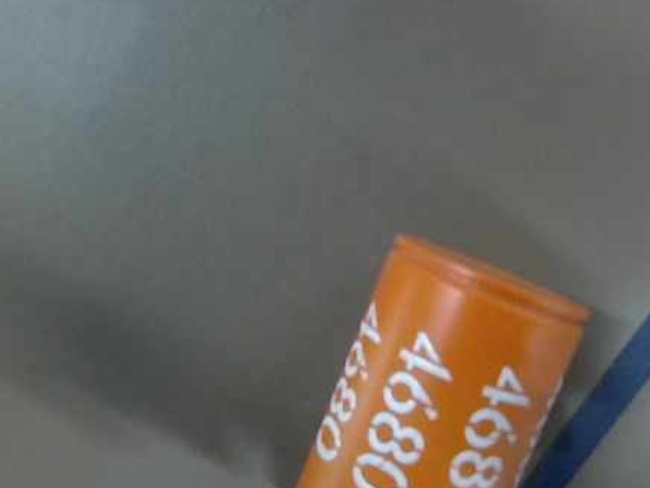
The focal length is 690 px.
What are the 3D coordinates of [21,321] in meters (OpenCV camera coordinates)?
(-0.081, 0.021, 0.193)

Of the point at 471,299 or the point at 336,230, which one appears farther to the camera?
the point at 336,230

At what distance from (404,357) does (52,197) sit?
0.105 m

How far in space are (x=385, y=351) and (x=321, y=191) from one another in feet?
0.163

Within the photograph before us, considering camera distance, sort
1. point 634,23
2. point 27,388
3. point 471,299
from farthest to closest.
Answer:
point 27,388, point 634,23, point 471,299

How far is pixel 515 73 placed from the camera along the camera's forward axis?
0.564 feet

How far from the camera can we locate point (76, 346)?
19.2 centimetres

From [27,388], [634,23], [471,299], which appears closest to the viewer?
[471,299]

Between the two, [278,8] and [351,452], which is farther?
[278,8]

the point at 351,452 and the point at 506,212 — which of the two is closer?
the point at 351,452

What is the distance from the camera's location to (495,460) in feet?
0.483

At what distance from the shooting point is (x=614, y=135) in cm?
17.0

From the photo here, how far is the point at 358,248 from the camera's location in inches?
7.13

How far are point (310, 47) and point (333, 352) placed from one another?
0.079m

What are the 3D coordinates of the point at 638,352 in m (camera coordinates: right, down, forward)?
(0.082, 0.028, 0.173)

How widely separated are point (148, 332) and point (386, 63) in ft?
0.310

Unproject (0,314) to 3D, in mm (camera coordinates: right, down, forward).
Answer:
(-87, 19, 193)

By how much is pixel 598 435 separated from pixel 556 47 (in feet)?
0.331

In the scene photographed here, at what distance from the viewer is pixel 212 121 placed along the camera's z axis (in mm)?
183

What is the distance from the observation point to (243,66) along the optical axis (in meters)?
0.181

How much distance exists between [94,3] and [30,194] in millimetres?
52

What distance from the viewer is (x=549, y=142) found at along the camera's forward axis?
6.78 inches

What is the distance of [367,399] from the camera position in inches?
5.98
